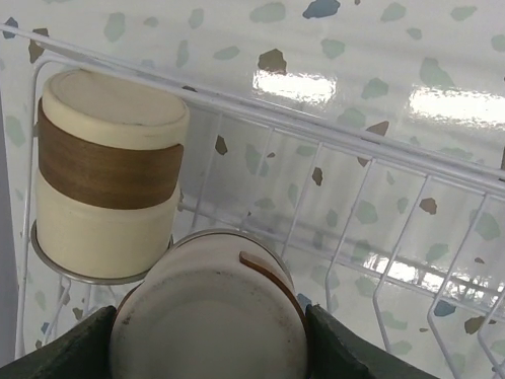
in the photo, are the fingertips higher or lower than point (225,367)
higher
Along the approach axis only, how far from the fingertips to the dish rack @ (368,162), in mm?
111
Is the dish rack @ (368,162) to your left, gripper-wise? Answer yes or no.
no
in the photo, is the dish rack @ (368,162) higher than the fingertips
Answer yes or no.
yes
